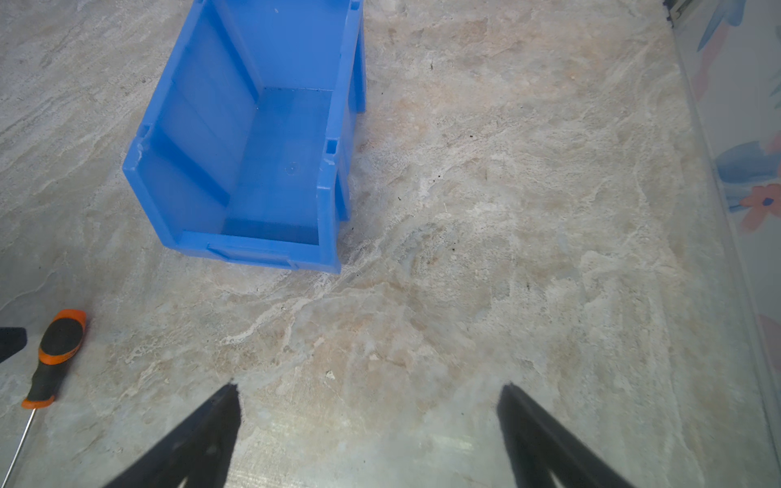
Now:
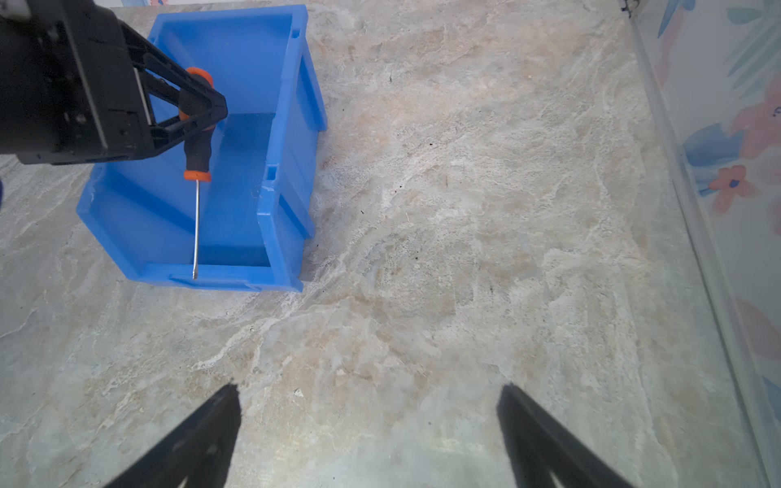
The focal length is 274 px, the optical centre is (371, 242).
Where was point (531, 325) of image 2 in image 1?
[566, 324]
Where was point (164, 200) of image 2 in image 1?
[201, 168]
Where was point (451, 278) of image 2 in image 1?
[487, 272]
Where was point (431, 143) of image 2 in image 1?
[471, 135]
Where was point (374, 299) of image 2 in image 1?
[410, 287]
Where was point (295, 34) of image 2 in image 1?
[355, 7]
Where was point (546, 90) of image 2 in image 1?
[588, 92]
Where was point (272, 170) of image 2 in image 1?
[332, 143]
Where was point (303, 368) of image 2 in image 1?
[336, 350]
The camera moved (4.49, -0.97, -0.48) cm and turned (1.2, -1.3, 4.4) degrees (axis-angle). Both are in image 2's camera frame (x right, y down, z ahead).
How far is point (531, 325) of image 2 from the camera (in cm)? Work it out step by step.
Same point in image 1: (566, 324)
Lens distortion: small
With the camera's turn undone = (566, 324) rotated by (-1.2, 1.3, -4.4) degrees = (583, 316)
Disparity in x = 583 - 531 = 52 px
Pixels from centre = 583 - 371 = 212 px
Depth = (focal length × move right - pixels from centre × move ahead) / disparity = (274 × 4.49 - 212 × (-0.48)) / 52 = (1230.26 - (-101.76)) / 52 = 1332.02 / 52 = 25.6 cm
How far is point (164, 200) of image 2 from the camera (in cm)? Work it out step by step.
Same point in image 1: (201, 168)
Lens distortion: small
With the camera's turn undone = (201, 168) rotated by (-1.2, 1.3, -4.4) degrees = (205, 188)
Disparity in x = 205 - 164 = 41 px
Pixels from centre = 205 - 371 = -166 px
Depth = (focal length × move right - pixels from centre × move ahead) / disparity = (274 × 4.49 - (-166) × (-0.48)) / 41 = (1230.26 - 79.68) / 41 = 1150.58 / 41 = 28.1 cm
